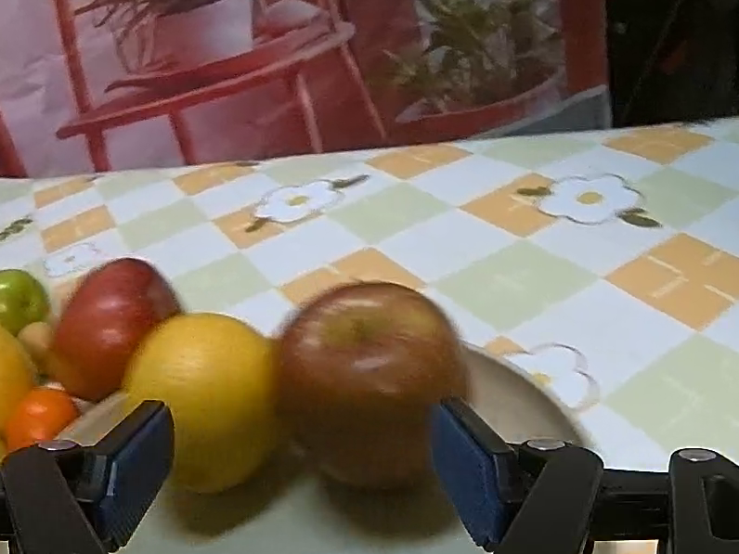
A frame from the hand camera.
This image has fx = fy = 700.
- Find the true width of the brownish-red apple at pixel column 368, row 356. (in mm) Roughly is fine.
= 56
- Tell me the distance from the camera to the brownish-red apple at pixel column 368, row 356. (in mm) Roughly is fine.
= 192
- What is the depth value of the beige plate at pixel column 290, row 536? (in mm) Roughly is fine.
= 205
